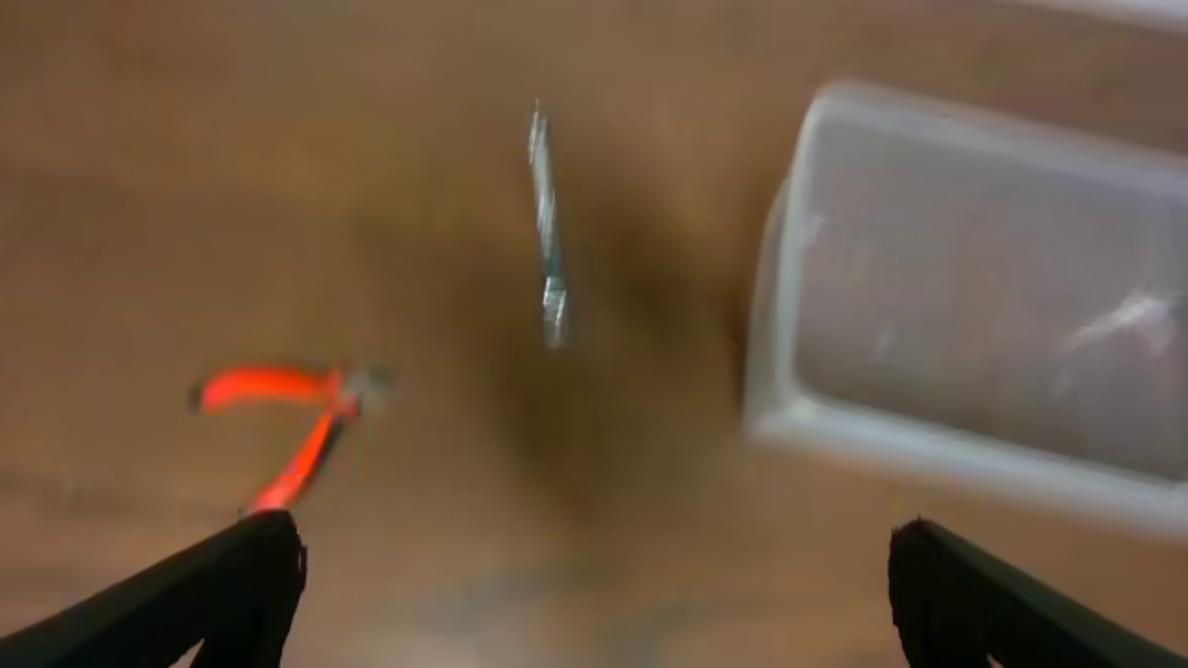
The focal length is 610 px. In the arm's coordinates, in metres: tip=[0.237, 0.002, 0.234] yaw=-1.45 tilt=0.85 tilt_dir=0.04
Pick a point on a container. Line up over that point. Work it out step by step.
Container: at (968, 355)
Where the gripper would land: (553, 569)
Error right in the image: about 0.260 m
Error up in the image: about 0.131 m
Image right, in the arm's axes = (cos(yaw), sin(yaw)) = (cos(-1.45), sin(-1.45)) = (0.121, -0.993)
Image up, in the arm's axes = (-sin(yaw), cos(yaw)) = (0.993, 0.121)
Move = error right * image right + error up * image up = 0.260 * (0.121, -0.993) + 0.131 * (0.993, 0.121) = (0.162, -0.242) m
New position = tip + move = (0.237, 0.002) + (0.162, -0.242) = (0.399, -0.240) m
Length of the move = sqrt(0.162^2 + (-0.242)^2) = 0.291 m
Already lined up (within 0.02 m)? 0.291 >= 0.02, so no
